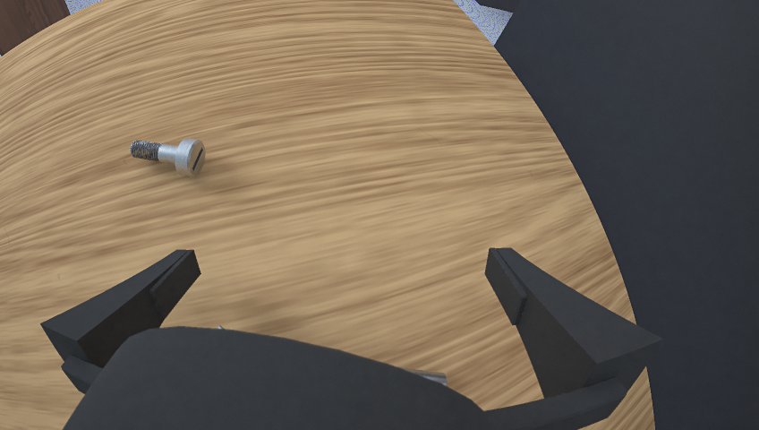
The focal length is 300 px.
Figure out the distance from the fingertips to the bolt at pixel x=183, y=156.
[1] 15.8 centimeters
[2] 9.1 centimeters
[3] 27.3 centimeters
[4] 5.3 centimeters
2
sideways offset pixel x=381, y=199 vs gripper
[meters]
Right by 0.018 meters.
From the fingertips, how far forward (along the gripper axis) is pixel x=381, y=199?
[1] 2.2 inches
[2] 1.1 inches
1
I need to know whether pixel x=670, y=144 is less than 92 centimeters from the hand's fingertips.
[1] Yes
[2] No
1
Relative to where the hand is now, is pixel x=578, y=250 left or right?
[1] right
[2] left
1
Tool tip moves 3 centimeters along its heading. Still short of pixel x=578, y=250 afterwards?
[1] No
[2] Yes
2
